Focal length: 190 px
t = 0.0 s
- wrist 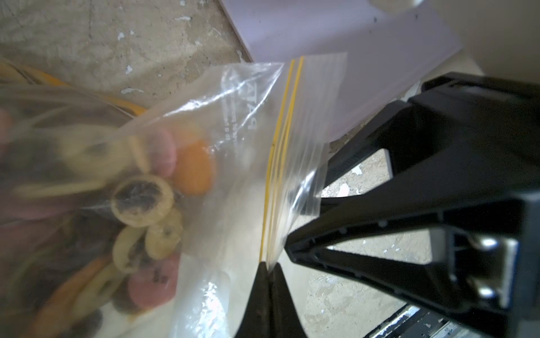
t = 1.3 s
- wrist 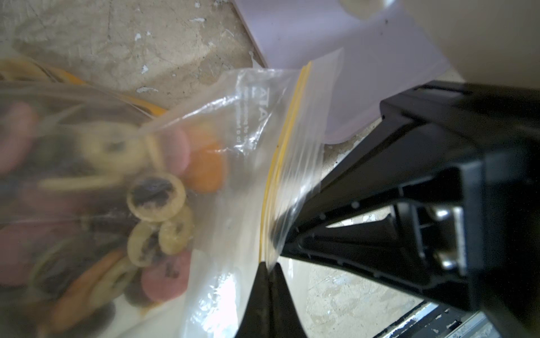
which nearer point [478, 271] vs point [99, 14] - point [478, 271]
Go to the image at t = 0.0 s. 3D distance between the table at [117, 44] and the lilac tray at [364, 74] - 18.7 centimeters
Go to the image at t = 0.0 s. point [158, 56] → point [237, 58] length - 5.3 centimeters
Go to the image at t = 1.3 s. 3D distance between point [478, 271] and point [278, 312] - 6.6 centimeters
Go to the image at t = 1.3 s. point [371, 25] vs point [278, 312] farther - point [371, 25]
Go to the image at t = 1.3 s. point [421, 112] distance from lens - 7.3 centimeters
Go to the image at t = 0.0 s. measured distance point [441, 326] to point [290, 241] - 25.8 centimeters
